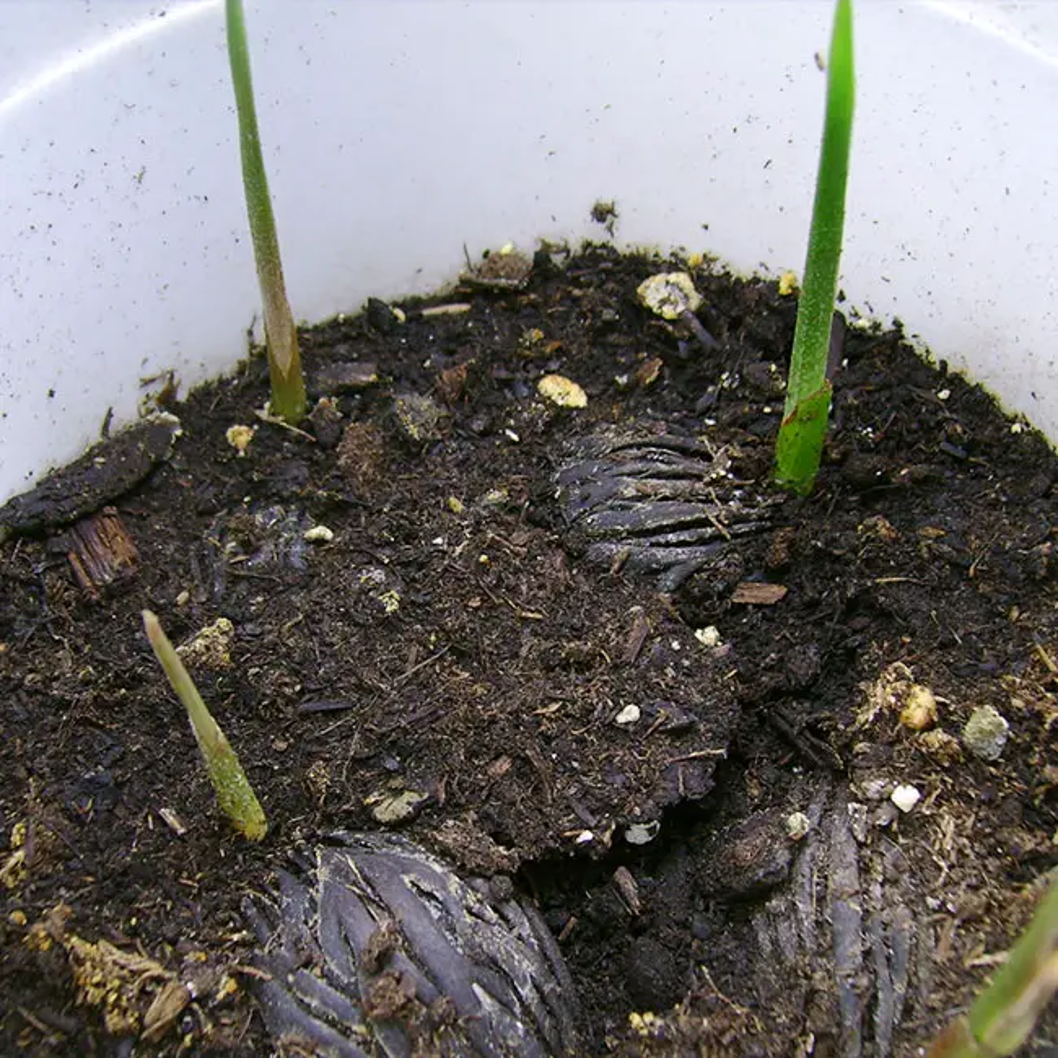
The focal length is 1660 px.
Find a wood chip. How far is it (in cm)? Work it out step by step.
Pixel: (103, 554)
Edges: (101, 511), (101, 596)
Span in pixels = 596 - 511 = 85 px
Physical span: about 1.3 cm
Distance = focal length * physical span / span in pixels = 1660 * 1.3 / 85 = 25.4 cm
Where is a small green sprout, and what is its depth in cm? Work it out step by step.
Pixel: (210, 741)
Edges: (145, 611), (259, 840)
Span in pixels = sqrt((259 - 145)^2 + (840 - 611)^2) = 256 px
Physical span: about 3.2 cm
Distance = focal length * physical span / span in pixels = 1660 * 3.2 / 256 = 20.8 cm
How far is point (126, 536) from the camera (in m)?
0.253
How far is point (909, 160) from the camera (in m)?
0.257
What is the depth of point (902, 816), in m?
0.216
